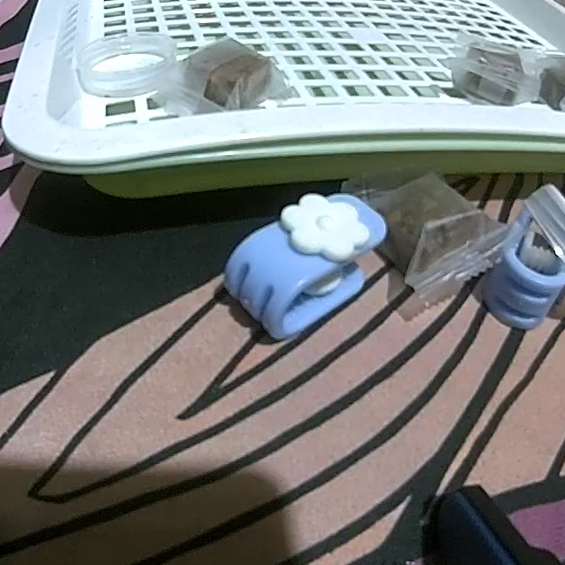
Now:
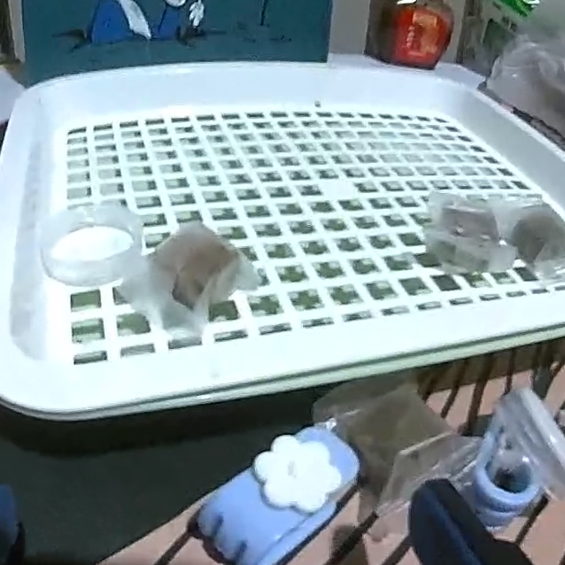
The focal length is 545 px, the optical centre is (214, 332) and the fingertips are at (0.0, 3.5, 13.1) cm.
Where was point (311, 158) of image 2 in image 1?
[341, 13]
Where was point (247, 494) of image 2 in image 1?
[274, 242]
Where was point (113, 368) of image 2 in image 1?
[143, 129]
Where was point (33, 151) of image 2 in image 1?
[70, 1]
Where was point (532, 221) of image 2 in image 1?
[559, 71]
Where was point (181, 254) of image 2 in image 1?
[213, 59]
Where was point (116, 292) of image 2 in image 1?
[150, 100]
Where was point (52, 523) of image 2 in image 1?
[78, 292]
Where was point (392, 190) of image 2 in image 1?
[421, 41]
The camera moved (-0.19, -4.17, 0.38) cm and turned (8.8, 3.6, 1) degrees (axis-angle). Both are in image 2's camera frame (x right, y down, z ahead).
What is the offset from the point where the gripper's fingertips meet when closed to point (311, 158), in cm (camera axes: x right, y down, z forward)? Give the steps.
In image 1: (341, 13)
Lens distortion: too large to triangulate
Depth ≈ 28.3 cm
Right of the camera ≈ 5.3 cm
Down from the camera ≈ -9.5 cm
From the fingertips = (right, down, depth) − fingertips = (5.3, -9.5, 28.3) − (0.0, 3.5, 13.1) = (5.3, -13.0, 15.2) cm
Is that point where the fingertips would close? no
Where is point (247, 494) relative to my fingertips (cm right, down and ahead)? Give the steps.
In image 1: (274, 242)
Lens distortion: small
With the camera's turn undone = (274, 242) rotated by (-8.8, -3.6, -1) degrees = (238, 326)
Shift in y = 326 − 494 = -168 px
Pixels from centre = 326 − 332 = -6 px
Depth = (focal length × move down − pixels from centre × move ahead) ÷ shift = (545 × (-4.17) − (-6) × 0.38) ÷ (-168) = (-2272.65 − (-2.28)) ÷ (-168) = -2270.37 ÷ (-168) = 13.5 cm
Right of the camera = (x − centre x) × depth ÷ focal length = (247 − 214) × 13.5 ÷ 545 = 0.8 cm
Down from the camera = (y − centre y) × depth ÷ focal length = (494 − 332) × 13.5 ÷ 545 = 4.0 cm
From the fingertips = (right, down, depth) − fingertips = (0.8, 4.0, 13.5) − (0.0, 3.5, 13.1) = (0.8, 0.5, 0.4) cm
Is that point where the fingertips would close? yes
